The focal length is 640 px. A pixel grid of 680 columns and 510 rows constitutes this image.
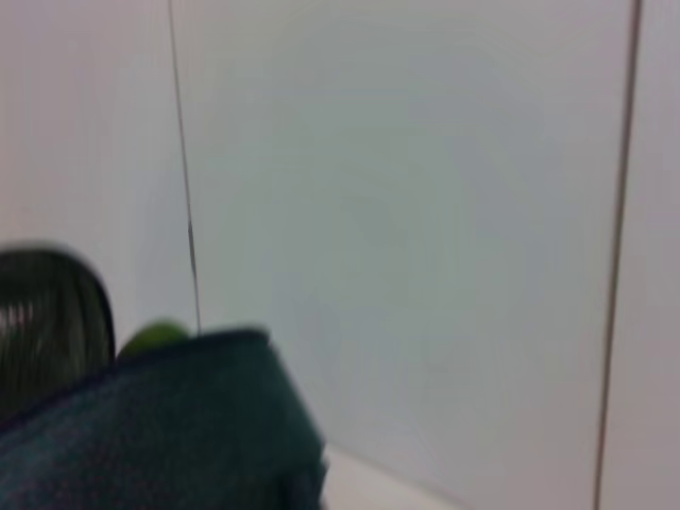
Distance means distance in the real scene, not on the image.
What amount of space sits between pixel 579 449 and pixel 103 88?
495 mm

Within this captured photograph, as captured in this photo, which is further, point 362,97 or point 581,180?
point 362,97

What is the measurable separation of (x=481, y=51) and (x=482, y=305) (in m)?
0.137

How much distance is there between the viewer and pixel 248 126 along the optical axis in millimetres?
463

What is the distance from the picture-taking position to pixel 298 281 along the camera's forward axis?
467 mm

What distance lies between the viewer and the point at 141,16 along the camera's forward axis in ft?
1.717

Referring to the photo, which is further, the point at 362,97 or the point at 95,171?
the point at 95,171

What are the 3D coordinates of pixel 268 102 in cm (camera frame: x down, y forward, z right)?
(-10.6, 44.3, -5.4)

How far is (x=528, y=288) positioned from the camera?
342 millimetres

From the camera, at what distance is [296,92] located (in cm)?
42.2

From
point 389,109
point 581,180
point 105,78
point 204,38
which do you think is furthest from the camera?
point 105,78

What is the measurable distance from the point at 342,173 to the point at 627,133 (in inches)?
6.93

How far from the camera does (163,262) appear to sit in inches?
23.14

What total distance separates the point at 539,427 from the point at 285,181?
0.229 metres

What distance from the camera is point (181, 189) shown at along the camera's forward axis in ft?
1.775

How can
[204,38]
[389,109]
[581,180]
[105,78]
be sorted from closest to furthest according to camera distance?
[581,180] → [389,109] → [204,38] → [105,78]

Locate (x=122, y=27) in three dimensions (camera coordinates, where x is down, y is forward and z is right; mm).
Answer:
(-194, 547, -189)

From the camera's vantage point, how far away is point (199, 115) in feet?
1.642

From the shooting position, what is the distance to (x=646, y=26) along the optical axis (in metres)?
0.275

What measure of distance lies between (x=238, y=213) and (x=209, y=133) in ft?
0.214

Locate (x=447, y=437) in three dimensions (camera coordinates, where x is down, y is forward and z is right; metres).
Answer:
(0.113, 0.405, 0.063)

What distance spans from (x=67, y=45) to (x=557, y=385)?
541 millimetres

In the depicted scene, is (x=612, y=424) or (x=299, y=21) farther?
(x=299, y=21)
